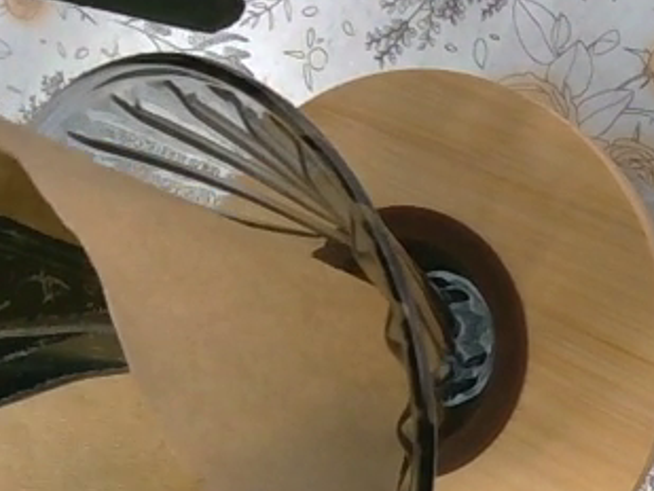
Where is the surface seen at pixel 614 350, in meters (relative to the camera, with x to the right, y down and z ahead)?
(0.057, 0.021, 0.176)

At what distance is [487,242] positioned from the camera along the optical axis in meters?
0.192

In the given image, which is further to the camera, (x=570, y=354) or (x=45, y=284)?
(x=570, y=354)

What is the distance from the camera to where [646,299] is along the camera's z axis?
17.3 cm

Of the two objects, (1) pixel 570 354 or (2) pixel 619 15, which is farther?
(2) pixel 619 15

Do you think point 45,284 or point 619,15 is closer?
point 45,284

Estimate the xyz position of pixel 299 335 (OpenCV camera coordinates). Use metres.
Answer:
(-0.003, 0.013, 0.129)

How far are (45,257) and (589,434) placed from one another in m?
0.106

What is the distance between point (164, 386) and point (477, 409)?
96 mm

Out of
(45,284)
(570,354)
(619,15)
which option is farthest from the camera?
(619,15)

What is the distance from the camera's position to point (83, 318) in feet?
0.485

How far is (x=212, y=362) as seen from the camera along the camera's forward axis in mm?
118

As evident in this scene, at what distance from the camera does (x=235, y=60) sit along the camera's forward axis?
0.370 meters

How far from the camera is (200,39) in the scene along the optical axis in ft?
1.247

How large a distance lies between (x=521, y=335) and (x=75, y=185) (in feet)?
0.337

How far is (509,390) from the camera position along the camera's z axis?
0.188 metres

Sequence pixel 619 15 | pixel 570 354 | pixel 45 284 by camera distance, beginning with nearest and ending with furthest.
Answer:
1. pixel 45 284
2. pixel 570 354
3. pixel 619 15

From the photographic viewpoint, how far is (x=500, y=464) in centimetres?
18.8

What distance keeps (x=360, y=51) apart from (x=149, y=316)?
239 millimetres

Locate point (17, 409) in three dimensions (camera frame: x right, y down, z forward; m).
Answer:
(-0.055, 0.030, 0.177)

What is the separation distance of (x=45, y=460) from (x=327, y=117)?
9.4cm

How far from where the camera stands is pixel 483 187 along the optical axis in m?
0.193
